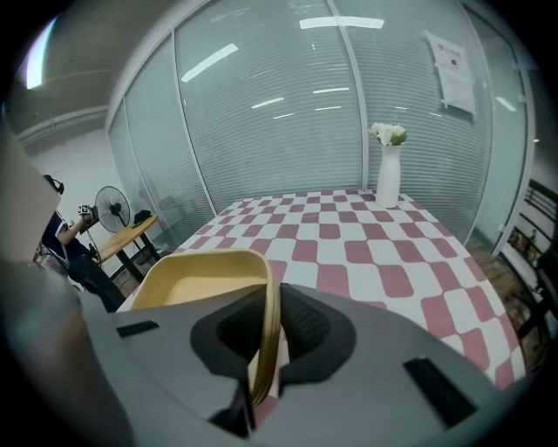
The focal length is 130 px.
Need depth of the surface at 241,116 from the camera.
~62.0 cm

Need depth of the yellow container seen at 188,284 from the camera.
~13.4 cm

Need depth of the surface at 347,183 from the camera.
~66.7 cm

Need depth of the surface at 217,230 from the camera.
~53.5 cm

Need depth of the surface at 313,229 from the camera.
~41.9 cm

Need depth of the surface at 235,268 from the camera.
~13.3 cm

